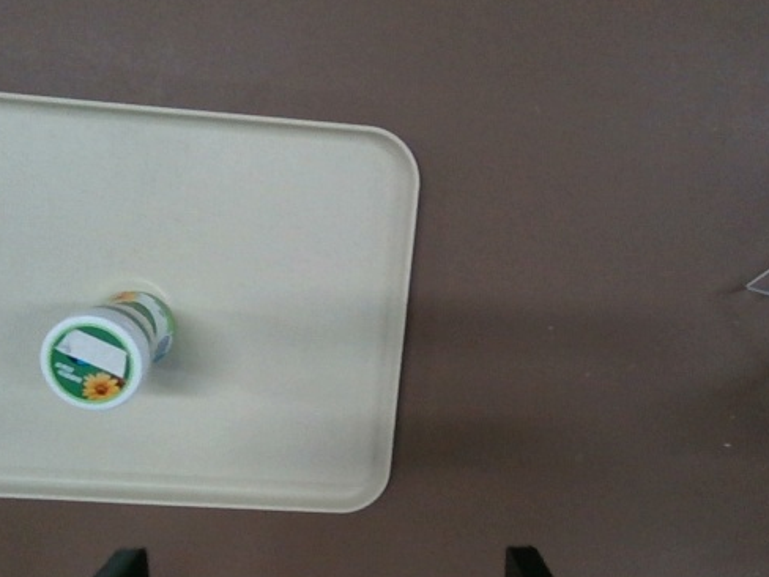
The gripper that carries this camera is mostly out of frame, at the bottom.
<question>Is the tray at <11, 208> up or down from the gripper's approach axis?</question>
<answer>Up</answer>
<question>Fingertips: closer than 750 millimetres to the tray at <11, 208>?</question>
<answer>Yep</answer>
